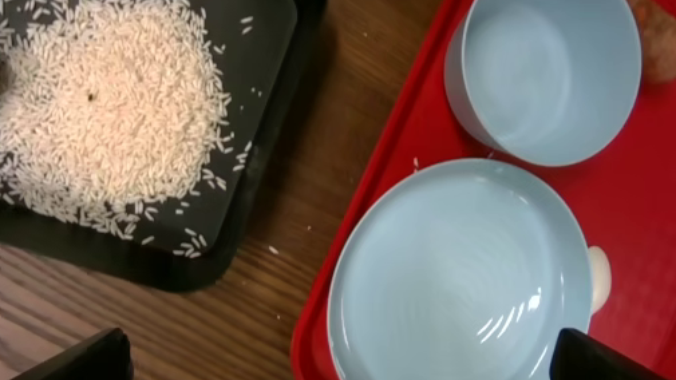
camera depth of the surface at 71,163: 0.232 metres.
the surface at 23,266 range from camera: 0.233 metres.
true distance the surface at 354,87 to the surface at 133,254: 0.159 metres.
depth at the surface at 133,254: 0.236 metres.
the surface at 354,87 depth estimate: 0.269 metres.
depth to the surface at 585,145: 0.261 metres.
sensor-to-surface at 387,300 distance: 0.277 metres.
